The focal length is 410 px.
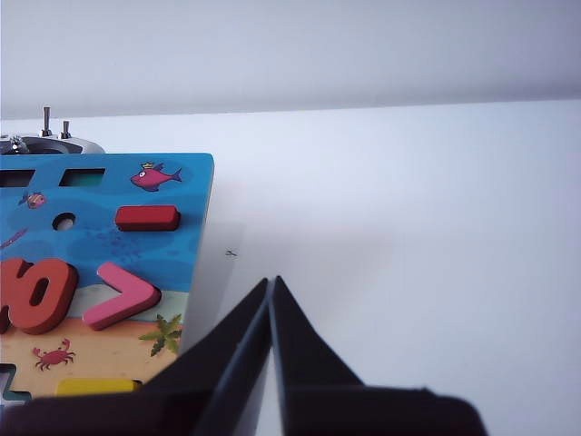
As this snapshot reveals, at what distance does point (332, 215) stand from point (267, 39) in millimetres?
281

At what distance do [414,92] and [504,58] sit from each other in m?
0.112

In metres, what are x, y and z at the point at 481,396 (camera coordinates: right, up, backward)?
(0.090, -0.087, -0.200)

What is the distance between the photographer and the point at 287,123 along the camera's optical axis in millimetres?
494

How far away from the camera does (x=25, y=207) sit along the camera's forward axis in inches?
9.58

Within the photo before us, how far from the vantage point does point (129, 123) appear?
519 millimetres

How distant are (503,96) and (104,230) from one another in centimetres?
51.8

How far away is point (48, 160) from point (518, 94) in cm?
54.2

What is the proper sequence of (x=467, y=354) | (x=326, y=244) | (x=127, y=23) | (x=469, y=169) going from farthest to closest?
(x=127, y=23) > (x=469, y=169) > (x=326, y=244) > (x=467, y=354)

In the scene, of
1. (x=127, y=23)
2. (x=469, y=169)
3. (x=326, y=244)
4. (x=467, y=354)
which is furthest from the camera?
(x=127, y=23)

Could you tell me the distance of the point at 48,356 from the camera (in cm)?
19.1

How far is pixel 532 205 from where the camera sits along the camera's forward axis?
330mm

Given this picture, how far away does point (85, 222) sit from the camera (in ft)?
0.773

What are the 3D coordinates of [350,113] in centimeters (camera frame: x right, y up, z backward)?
(6.8, 12.7, -51.0)

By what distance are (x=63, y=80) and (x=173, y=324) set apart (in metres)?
0.474

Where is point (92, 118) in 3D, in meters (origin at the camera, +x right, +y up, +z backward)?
(-0.263, 0.127, -0.537)

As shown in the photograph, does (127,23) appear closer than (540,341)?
No

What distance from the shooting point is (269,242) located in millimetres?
308

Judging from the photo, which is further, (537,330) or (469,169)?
(469,169)

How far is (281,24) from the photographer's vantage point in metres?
0.492

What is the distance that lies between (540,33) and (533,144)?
17.7 centimetres

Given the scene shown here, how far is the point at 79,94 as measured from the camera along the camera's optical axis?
54.8 centimetres

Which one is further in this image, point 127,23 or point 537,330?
point 127,23
